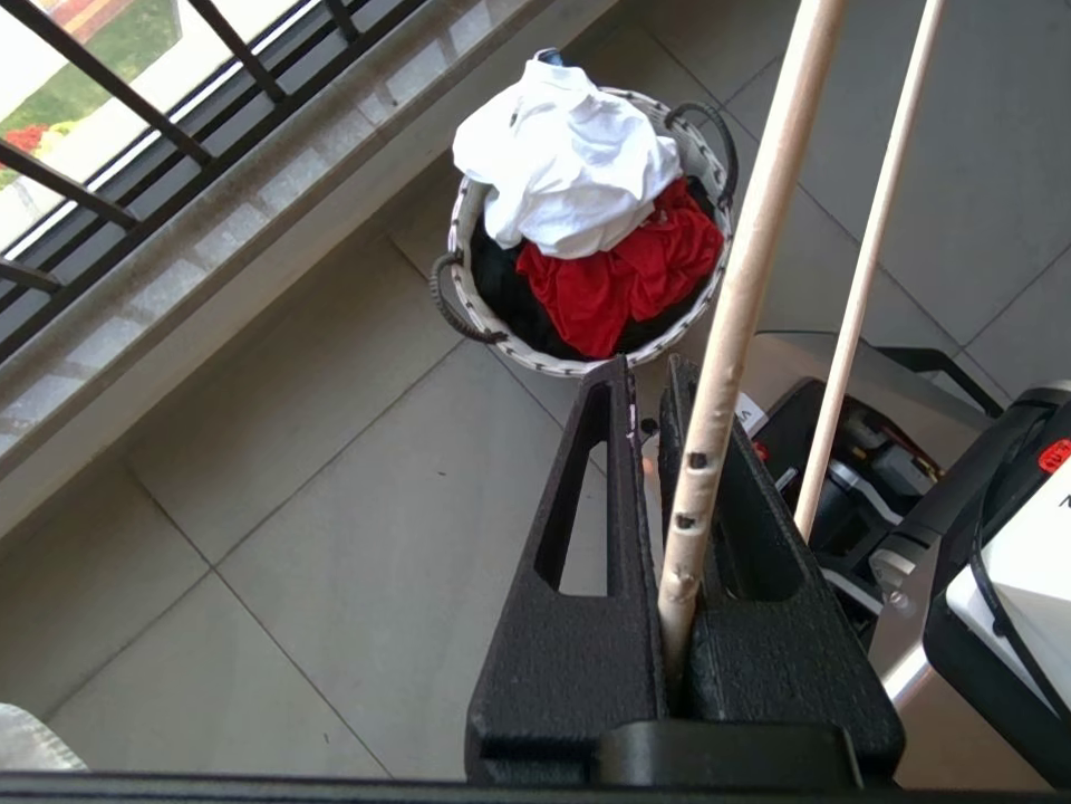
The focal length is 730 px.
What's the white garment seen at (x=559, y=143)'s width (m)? 0.238 m.
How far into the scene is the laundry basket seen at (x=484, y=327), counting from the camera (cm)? 93.3 cm.
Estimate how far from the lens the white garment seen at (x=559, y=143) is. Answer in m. 0.839 m.
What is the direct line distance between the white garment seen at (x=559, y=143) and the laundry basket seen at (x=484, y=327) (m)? 0.242 m.
